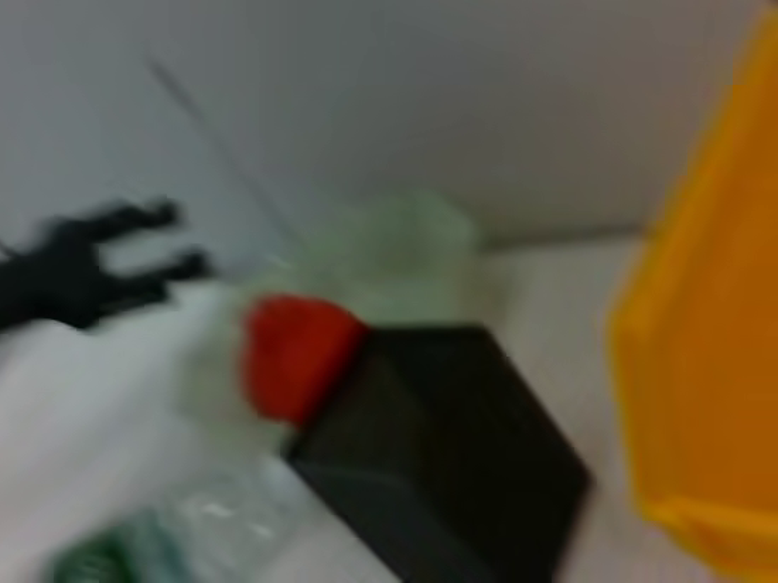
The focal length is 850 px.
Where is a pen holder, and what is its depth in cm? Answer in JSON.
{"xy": [454, 454], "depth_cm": 32.7}
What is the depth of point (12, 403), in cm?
88.3
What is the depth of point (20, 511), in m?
0.690
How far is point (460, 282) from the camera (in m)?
0.548
